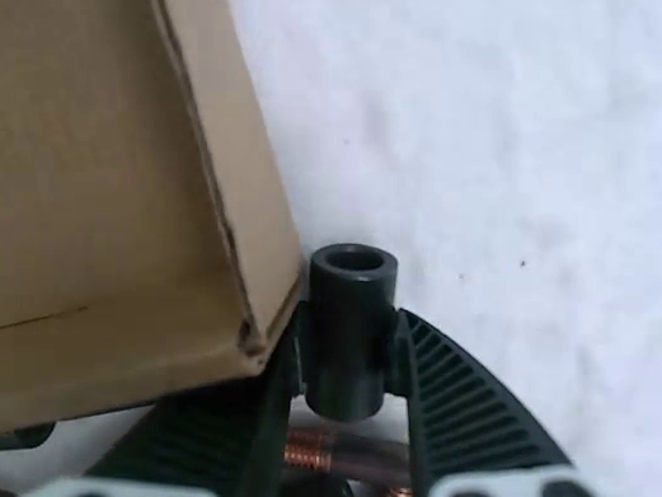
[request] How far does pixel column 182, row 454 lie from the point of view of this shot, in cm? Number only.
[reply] 8.6
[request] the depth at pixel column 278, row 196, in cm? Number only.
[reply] 11.4
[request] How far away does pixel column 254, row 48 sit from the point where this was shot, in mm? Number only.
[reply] 112
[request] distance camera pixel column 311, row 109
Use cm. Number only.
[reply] 11.5
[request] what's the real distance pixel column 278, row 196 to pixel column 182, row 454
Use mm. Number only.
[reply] 50
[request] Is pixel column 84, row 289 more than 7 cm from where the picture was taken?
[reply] Yes
